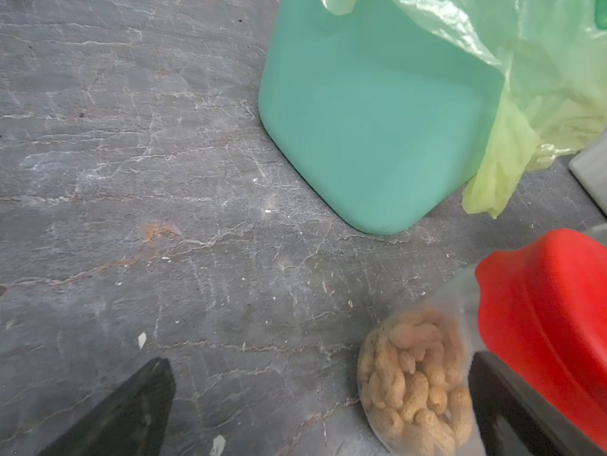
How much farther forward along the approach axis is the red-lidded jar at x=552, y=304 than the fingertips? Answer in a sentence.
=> Ignoring sideways offset, the red-lidded jar at x=552, y=304 is ahead of the fingertips along the gripper's axis by 0.9 centimetres.
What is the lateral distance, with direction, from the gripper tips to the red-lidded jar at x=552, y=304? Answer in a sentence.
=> The left/right displacement of the red-lidded jar at x=552, y=304 relative to the tool tip is 7.4 centimetres to the right.
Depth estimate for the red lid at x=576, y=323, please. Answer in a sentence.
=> Judging by eye, the red lid at x=576, y=323 is 8.9 centimetres from the camera.
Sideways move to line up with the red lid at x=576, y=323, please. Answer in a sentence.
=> Seen from the wrist camera, the red lid at x=576, y=323 is offset from the fingertips by 7.6 centimetres to the right.
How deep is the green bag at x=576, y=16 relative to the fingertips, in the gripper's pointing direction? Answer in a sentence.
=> The axial distance from the jaws to the green bag is 6.3 centimetres.
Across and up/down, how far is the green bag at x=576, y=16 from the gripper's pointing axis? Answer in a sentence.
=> The in-plane displacement from the gripper axis to the green bag at x=576, y=16 amounts to 9.3 centimetres to the right and 9.6 centimetres up.
